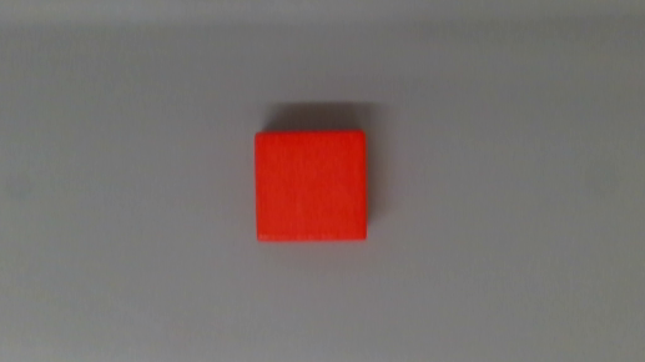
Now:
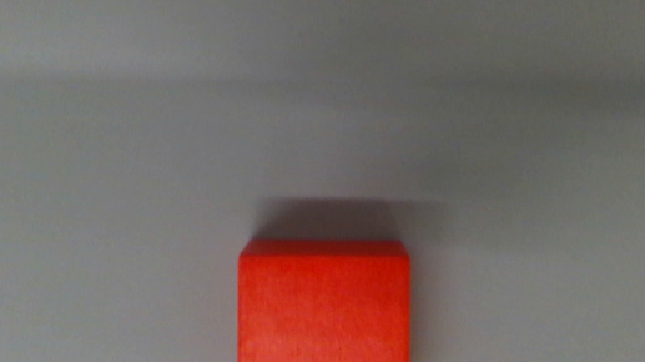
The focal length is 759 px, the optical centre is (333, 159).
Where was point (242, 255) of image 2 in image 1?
[257, 134]
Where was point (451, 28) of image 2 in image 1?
out of view
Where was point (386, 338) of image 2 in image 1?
[350, 186]
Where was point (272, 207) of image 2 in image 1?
[275, 110]
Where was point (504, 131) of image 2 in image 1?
[426, 55]
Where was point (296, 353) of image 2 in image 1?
[293, 197]
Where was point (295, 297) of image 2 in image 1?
[291, 161]
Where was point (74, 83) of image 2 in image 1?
[143, 30]
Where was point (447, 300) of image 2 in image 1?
[392, 169]
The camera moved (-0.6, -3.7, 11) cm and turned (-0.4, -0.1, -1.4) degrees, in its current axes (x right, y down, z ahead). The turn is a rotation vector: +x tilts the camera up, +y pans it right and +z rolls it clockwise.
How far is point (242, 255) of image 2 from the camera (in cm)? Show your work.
Match in image 1: (257, 134)
Lens distortion: small
Without the rotation = (257, 134) rotated by (0.4, 0.1, 1.4) degrees = (259, 127)
Disparity in y = 127 - 255 = -128 px
Pixels from centre = 127 - 159 = -32 px
Depth = (focal length * move down - pixels from centre * move ahead) / disparity = (759 * (-3.7) - (-32) * 11) / (-128) = (-2808.3 - (-352)) / (-128) = -2456.3 / (-128) = 19.2 cm
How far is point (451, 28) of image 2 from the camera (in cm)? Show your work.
Match in image 1: out of view, so can't triangulate
Depth by eye ~ 20.8 cm
